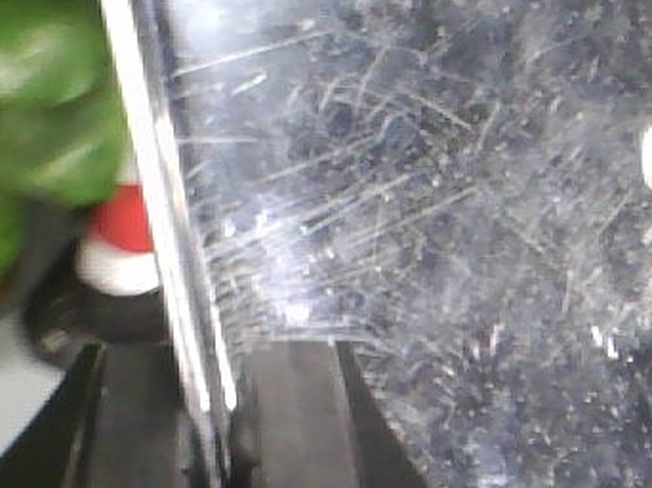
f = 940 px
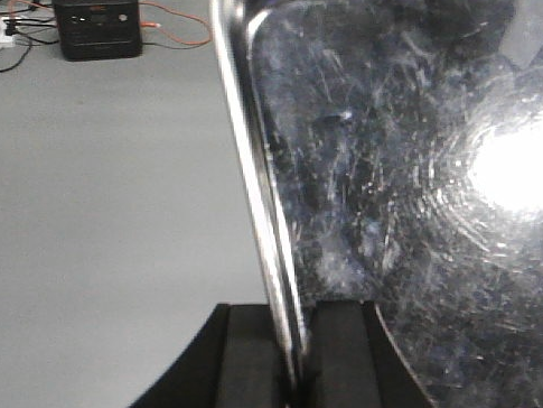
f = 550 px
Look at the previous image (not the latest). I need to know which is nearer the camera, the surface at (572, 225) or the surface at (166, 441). the surface at (166, 441)
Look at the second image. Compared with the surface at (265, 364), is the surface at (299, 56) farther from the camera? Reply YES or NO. YES
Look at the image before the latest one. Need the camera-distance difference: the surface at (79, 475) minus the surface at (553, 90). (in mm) -88mm
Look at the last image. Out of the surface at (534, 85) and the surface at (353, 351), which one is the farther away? the surface at (534, 85)
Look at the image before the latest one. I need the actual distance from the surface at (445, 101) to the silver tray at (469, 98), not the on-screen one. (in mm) 5mm
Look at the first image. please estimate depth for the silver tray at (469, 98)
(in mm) 170mm
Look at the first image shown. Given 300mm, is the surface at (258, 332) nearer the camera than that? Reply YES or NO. YES
